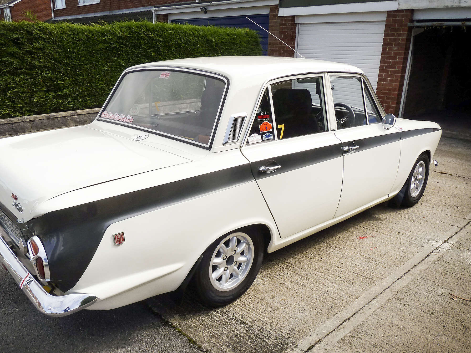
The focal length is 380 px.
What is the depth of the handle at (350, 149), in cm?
257.6
